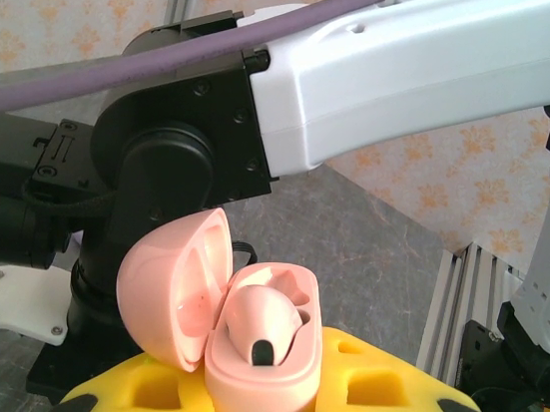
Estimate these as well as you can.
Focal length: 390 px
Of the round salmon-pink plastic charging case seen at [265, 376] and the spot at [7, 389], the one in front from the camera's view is the round salmon-pink plastic charging case seen at [265, 376].
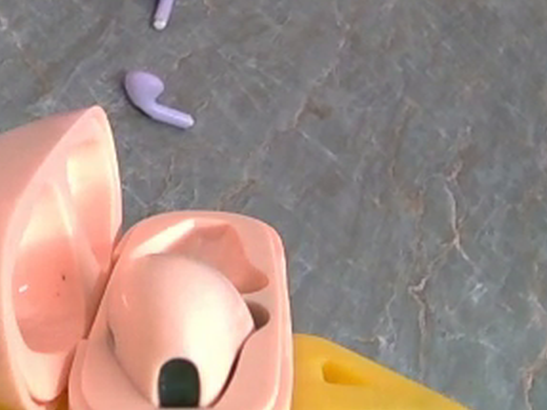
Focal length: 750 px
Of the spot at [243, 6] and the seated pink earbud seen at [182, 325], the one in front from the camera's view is the seated pink earbud seen at [182, 325].
